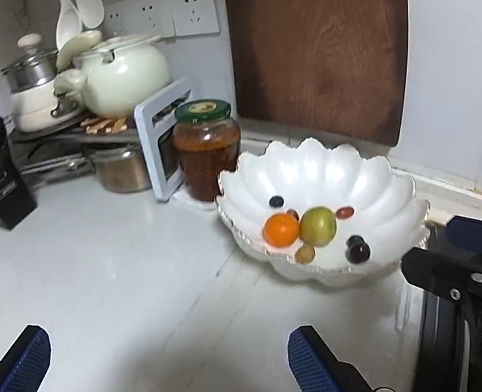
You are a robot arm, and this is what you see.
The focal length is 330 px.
[request] Where along the depth axis is the small red fruit seen at (344, 212), counting from the camera in m?
[reply] About 0.447 meters.
[request] Where along the depth axis is the brown-filled jar seen at (206, 150), counting from the camera in m?
[reply] About 0.451 meters.
[request] Where along the depth axis is the blueberry seen at (275, 201), counting from the camera in m?
[reply] About 0.476 meters.
[request] Where along the depth axis is the counter seen at (77, 282), counting from the camera in m?
[reply] About 0.374 meters.
[request] Where along the depth axis is the green fruit seen at (318, 225), counting from the camera in m?
[reply] About 0.388 meters.
[request] Where along the depth axis is the white scalloped bowl seen at (316, 176), counting from the camera in m?
[reply] About 0.518 meters.
[request] What's the length of the vector from the counter seen at (77, 282) to the white scalloped bowl seen at (316, 176) in m?
[reply] About 0.390 meters.
